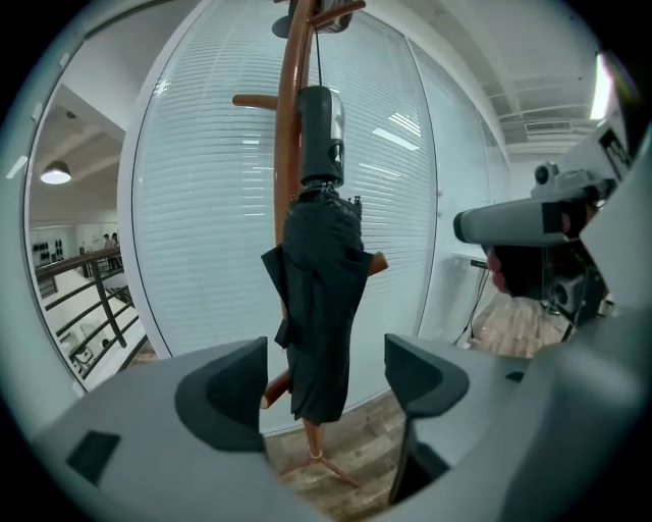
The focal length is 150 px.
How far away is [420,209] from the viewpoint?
556mm

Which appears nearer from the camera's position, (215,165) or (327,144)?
(327,144)

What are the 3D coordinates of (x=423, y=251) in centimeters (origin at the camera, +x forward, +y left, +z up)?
(61.0, -42.2, 3.9)

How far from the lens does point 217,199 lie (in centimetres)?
30.6

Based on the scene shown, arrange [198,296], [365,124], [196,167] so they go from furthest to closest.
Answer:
[365,124]
[198,296]
[196,167]

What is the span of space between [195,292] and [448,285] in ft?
3.854

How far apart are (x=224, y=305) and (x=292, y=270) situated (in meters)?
0.374

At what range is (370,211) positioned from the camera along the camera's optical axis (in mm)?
470

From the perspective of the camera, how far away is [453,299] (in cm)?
86.7

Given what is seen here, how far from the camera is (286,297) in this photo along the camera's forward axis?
0.101 meters

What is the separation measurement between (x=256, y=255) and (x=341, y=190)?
29.9 cm

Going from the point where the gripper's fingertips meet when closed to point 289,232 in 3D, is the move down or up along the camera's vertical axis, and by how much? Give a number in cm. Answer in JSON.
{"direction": "up", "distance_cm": 7.1}

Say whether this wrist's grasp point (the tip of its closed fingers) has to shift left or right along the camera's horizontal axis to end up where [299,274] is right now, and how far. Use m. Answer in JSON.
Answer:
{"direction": "left", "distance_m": 0.026}

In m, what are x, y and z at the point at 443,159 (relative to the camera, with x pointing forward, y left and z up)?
(0.576, -0.582, 0.503)

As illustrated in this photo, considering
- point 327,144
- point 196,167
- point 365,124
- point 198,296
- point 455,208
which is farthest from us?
point 455,208

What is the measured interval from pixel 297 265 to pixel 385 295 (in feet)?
1.794

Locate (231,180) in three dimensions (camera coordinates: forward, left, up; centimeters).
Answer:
(31.1, 22.9, 19.0)

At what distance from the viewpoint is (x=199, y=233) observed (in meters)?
0.302

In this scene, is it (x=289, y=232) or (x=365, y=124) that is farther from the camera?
(x=365, y=124)

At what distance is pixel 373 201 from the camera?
0.467 meters

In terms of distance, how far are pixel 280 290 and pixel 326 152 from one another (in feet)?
0.332

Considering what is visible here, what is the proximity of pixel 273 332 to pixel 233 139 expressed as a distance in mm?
539

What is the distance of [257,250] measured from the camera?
36.8 cm

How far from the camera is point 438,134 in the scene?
54.0 centimetres

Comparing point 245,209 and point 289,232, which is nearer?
point 289,232

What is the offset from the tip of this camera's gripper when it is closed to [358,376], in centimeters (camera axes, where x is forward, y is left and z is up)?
(50.0, -13.7, -49.1)

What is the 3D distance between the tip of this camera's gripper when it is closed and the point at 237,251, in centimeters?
33.8
